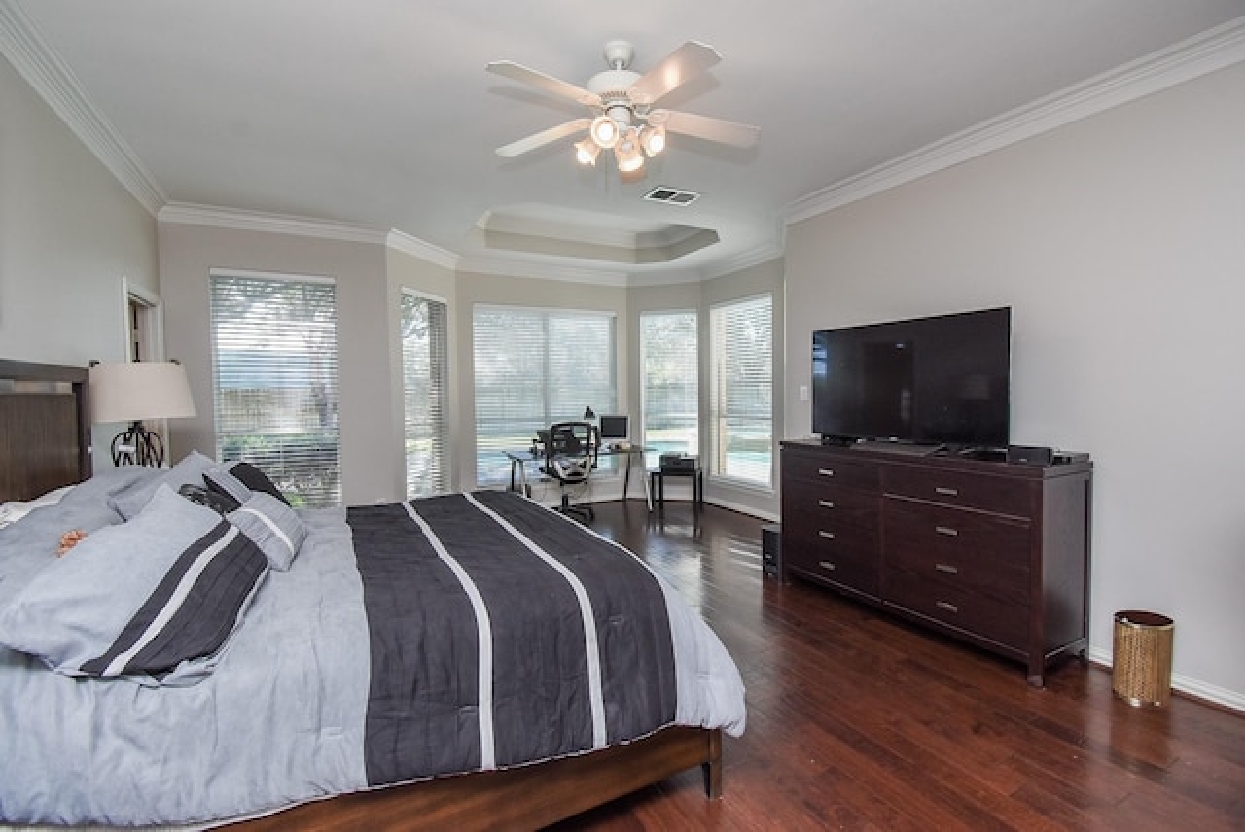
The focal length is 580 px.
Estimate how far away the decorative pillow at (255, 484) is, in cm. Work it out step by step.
Edge pixels: (236, 462), (289, 506)
Actual size ≈ 32.6 cm
Apparent size = sqrt((289 - 236)^2 + (506 - 462)^2) = 69 px
Distance from the camera = focal length * actual size / apparent size = 580 * 32.6 / 69 = 274.0 cm
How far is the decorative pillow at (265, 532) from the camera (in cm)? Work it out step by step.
Edge pixels: (246, 500), (297, 556)
Actual size ≈ 26.6 cm
Apparent size = sqrt((297 - 246)^2 + (556 - 500)^2) = 76 px
Distance from the camera = focal length * actual size / apparent size = 580 * 26.6 / 76 = 203.0 cm
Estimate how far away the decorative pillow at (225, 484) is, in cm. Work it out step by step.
Edge pixels: (212, 467), (244, 505)
Actual size ≈ 20.0 cm
Apparent size = sqrt((244 - 212)^2 + (505 - 467)^2) = 50 px
Distance from the camera = focal length * actual size / apparent size = 580 * 20.0 / 50 = 232.0 cm
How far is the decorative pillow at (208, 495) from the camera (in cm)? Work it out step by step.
Edge pixels: (183, 484), (234, 511)
Actual size ≈ 21.7 cm
Apparent size = sqrt((234 - 183)^2 + (511 - 484)^2) = 58 px
Distance from the camera = focal length * actual size / apparent size = 580 * 21.7 / 58 = 217.0 cm
